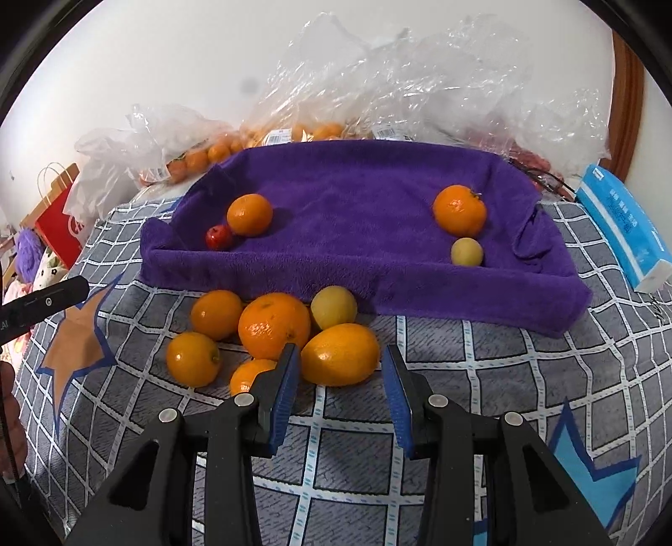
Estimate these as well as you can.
Q: depth from camera for the pale yellow fruit at pixel (333, 306)
(in cm)
A: 14.2cm
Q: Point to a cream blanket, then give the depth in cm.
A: no cream blanket in view
Q: Find a checked cloth. Give the pixel, then the depth in cm.
A: (482, 378), 12.5cm
Q: Find a big round orange. Give the pixel, then the depth in cm.
A: (274, 325), 13.1cm
Q: quick q: the small red fruit at pixel (219, 237) farther from cam than pixel (193, 115)? Return a boolean.
A: false
